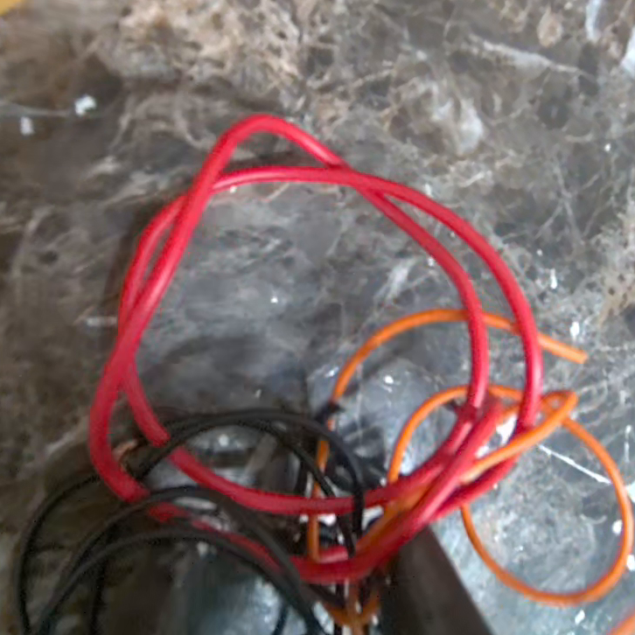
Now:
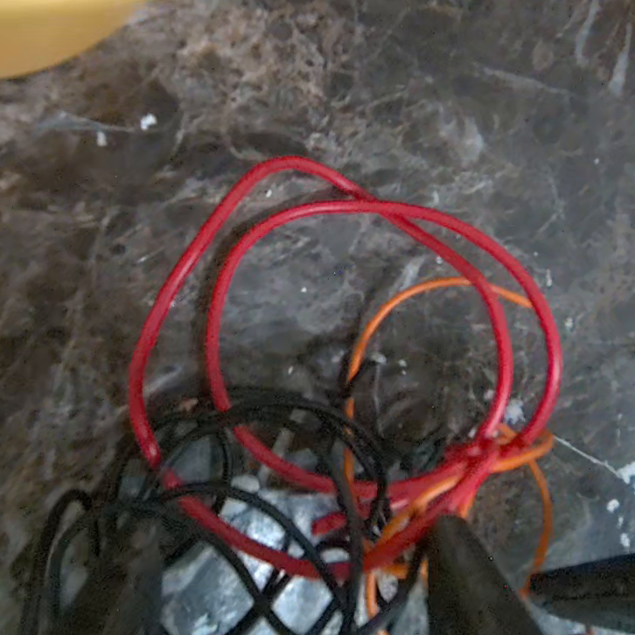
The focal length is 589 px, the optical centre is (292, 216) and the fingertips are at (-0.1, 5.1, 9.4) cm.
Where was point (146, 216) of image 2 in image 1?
[83, 217]
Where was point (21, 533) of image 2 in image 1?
out of view
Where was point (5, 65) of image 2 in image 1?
out of view
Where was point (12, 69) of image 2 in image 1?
out of view
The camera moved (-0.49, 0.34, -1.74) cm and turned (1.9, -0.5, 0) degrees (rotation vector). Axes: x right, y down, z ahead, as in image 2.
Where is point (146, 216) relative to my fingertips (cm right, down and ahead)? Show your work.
In image 1: (83, 217)
Lens distortion: small
With the camera's turn undone = (83, 217) rotated by (-1.9, 0.5, 0) degrees = (89, 237)
Disparity in x = 89 - 146 = -57 px
Pixels from centre = 89 - 292 = -203 px
Depth = (focal length * move right - pixels from centre * move ahead) / disparity = (589 * (-0.49) - (-203) * (-1.74)) / (-57) = (-288.61 - 353.22) / (-57) = -641.83 / (-57) = 11.3 cm
Right of the camera = (x - centre x) * depth / focal length = (146 - 292) * 11.3 / 589 = -2.8 cm
Down from the camera = (y - centre y) * depth / focal length = (216 - 216) * 11.3 / 589 = 0.0 cm
Offset = (right, down, depth) - fingertips = (-2.8, 0.0, 11.3) - (-0.1, 5.1, 9.4) = (-2.7, -5.1, 1.9) cm
Would the fingertips close on that exact spot? no
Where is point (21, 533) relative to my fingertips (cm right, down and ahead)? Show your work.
In image 1: out of view, so can't triangulate
Estimated depth ≈ 9.9 cm
Right of the camera ≈ -4.5 cm
Down from the camera ≈ 5.0 cm
Offset = (right, down, depth) - fingertips = (-4.5, 5.0, 9.9) - (-0.1, 5.1, 9.4) = (-4.4, -0.1, 0.5) cm
Would the fingertips close on that exact spot? maybe
